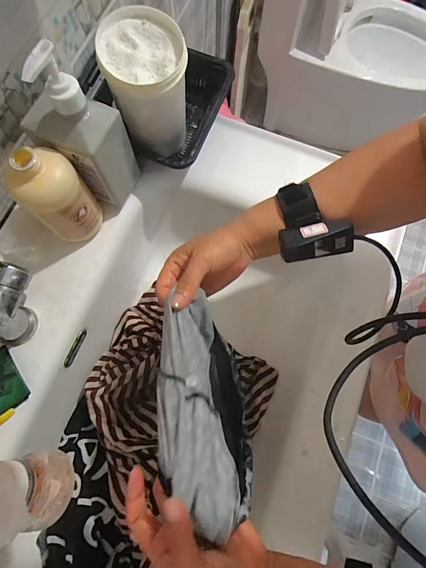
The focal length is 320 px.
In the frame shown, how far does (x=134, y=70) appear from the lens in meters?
0.341

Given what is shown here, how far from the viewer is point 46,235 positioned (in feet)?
1.463

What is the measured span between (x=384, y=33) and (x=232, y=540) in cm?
140.2

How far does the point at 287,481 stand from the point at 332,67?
112.0 centimetres

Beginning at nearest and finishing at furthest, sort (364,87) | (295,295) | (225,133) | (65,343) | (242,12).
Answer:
(65,343), (225,133), (295,295), (242,12), (364,87)

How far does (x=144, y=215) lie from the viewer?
0.498m

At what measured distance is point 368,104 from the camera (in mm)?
1072

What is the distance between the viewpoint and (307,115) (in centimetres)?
118.2

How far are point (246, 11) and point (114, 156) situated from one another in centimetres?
85.9

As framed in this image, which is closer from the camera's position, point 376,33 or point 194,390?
point 194,390

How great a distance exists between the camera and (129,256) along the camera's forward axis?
1.769 ft

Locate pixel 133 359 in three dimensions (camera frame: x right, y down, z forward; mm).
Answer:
(-121, 115, 494)

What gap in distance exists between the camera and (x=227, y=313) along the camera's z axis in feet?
1.806

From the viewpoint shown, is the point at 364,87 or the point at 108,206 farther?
the point at 364,87

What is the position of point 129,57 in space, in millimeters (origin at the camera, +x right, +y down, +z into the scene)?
(-89, -243, 342)

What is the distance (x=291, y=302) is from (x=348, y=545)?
956 millimetres

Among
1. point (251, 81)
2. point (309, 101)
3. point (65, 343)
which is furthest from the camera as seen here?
point (251, 81)

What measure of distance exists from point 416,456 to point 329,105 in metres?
1.072

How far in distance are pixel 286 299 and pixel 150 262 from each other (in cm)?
24.2

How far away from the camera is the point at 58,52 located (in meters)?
0.394

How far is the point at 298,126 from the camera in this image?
50.12 inches

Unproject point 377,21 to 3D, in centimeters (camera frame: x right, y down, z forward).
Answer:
(55.2, -88.1, 104.7)

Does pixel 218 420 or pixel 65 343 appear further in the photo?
pixel 65 343
